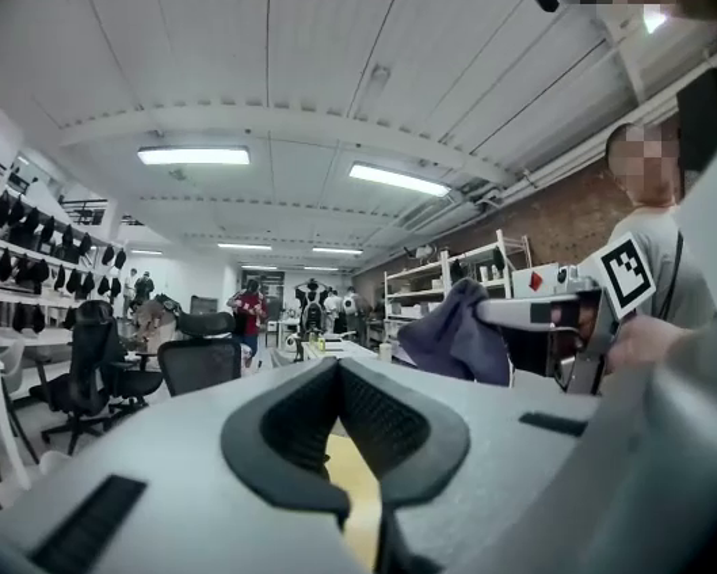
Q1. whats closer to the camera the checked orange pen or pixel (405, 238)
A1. This image doesn't seem to have a checked orange pen in it.

Q2. How far off is pixel (182, 291) from whoever took this picture?
A2. Close to 443 centimeters.

Q3. Which is the closer of the two, pixel (221, 281) or the cloth?
A3. The cloth, it seems.

